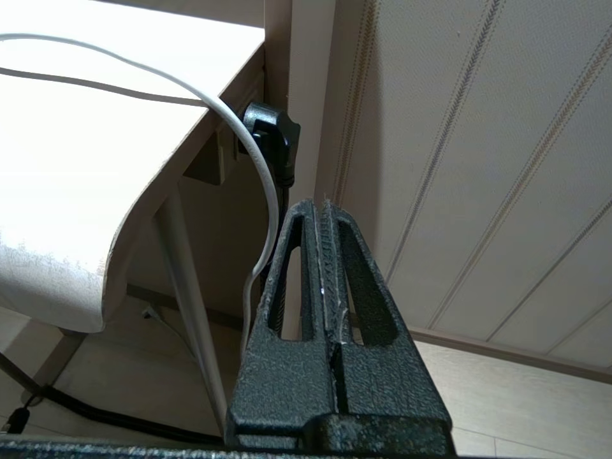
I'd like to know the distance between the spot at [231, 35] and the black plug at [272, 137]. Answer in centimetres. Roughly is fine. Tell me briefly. Close to 8 centimetres.
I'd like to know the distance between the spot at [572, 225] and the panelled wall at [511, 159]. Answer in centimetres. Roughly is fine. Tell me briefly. Close to 15 centimetres.
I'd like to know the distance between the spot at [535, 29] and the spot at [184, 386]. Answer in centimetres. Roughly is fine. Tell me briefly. Close to 85 centimetres.
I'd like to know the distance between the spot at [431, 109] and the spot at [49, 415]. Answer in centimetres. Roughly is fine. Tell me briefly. Close to 91 centimetres.
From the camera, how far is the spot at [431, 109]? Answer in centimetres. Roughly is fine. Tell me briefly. Depth: 53 centimetres.
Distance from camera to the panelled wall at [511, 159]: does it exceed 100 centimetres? no
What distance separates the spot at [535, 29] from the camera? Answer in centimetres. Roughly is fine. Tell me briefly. Somewhere near 44 centimetres.
